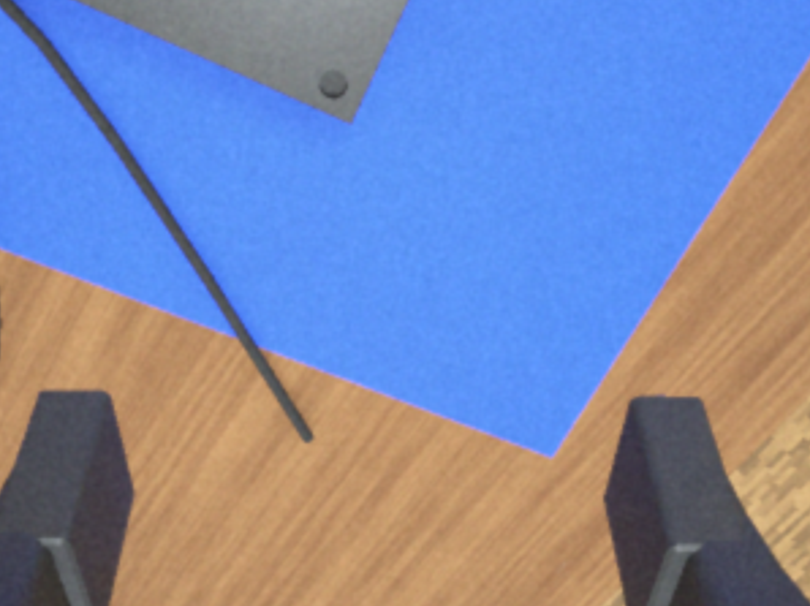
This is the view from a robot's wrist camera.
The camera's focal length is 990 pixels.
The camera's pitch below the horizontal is 64 deg.
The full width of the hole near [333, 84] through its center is 9 millimetres.
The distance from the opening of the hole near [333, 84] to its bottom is 6 millimetres.
